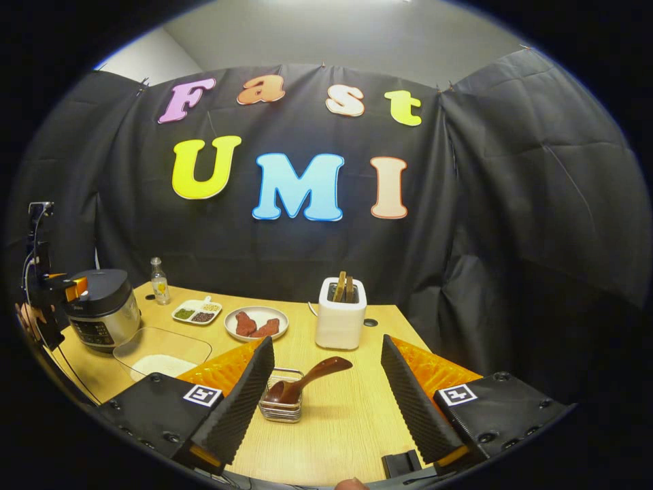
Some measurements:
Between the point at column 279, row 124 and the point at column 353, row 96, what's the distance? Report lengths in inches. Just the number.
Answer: 16.1
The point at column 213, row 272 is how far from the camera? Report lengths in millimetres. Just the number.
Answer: 852
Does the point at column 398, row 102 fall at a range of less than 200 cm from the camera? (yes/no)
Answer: Yes
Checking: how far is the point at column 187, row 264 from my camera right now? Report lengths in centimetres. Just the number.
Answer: 82.7
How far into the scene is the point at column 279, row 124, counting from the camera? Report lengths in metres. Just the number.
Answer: 0.798
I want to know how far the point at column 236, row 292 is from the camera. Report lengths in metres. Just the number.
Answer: 0.878
